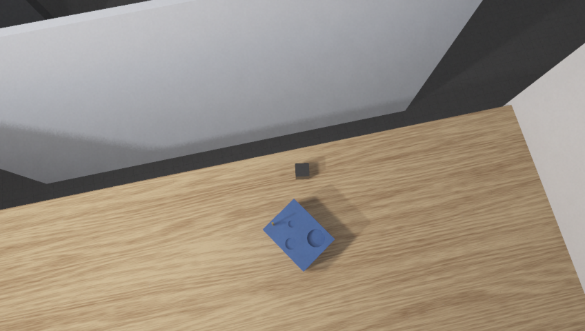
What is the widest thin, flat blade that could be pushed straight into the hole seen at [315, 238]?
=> Approximately 38 mm
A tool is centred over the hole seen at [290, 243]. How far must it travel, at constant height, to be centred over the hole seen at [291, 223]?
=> Approximately 42 mm
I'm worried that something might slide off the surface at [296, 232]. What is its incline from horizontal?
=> Approximately 0°
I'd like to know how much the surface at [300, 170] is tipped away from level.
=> Approximately 0°
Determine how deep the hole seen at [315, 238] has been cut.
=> Approximately 8 mm
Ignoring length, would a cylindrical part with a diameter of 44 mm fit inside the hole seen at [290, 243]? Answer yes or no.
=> No
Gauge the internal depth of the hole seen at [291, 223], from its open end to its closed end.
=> Approximately 3 mm
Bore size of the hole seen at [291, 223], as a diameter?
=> Approximately 16 mm
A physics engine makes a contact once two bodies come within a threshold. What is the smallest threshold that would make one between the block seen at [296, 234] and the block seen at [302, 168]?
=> Approximately 58 mm
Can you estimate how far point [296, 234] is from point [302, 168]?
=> Approximately 160 mm
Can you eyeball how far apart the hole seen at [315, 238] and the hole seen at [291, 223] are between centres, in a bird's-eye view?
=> Approximately 60 mm
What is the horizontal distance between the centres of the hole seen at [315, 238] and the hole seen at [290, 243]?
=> Approximately 55 mm
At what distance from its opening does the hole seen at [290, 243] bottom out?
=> Approximately 4 mm
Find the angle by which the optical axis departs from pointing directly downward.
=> Approximately 15°
